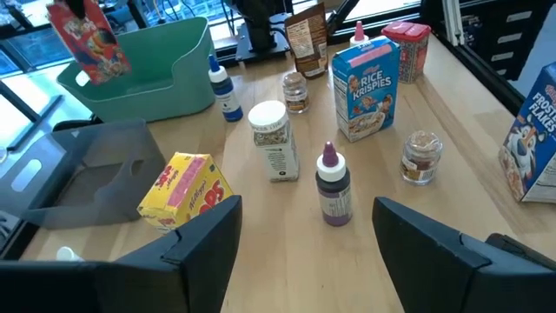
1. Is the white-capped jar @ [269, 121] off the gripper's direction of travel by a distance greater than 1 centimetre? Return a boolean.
true
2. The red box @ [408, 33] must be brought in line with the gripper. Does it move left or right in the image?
left
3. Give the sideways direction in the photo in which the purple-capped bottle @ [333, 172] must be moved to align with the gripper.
left
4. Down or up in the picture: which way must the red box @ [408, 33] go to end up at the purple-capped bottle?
down
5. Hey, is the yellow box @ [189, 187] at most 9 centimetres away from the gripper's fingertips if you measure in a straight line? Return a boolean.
false
